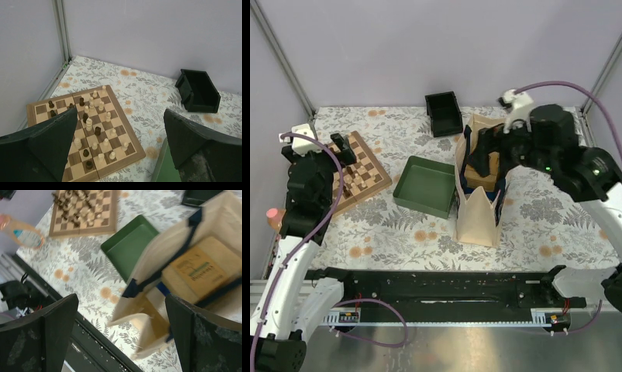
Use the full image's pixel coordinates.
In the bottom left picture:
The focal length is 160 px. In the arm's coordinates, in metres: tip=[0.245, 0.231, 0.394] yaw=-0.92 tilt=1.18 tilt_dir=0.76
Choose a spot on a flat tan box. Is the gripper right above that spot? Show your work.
Flat tan box: pixel (201, 269)
Where the gripper would land: (153, 316)
Gap right in the picture ~ 0.123 m
Gap up in the picture ~ 0.091 m
Picture right, in the arm's axes = (cos(yaw), sin(yaw)) = (cos(-0.92), sin(-0.92)) = (0.606, -0.796)
Picture up, in the arm's axes = (-sin(yaw), cos(yaw)) = (0.796, 0.606)
Move = gap right * picture right + gap up * picture up = 0.123 * (0.606, -0.796) + 0.091 * (0.796, 0.606) = (0.147, -0.043) m
Target = tip + move = (0.245, 0.231) + (0.147, -0.043) = (0.392, 0.188) m
Distance to move = sqrt(0.147**2 + (-0.043)**2) = 0.153 m
Lined up (within 0.02 m)? 0.153 >= 0.02, so no
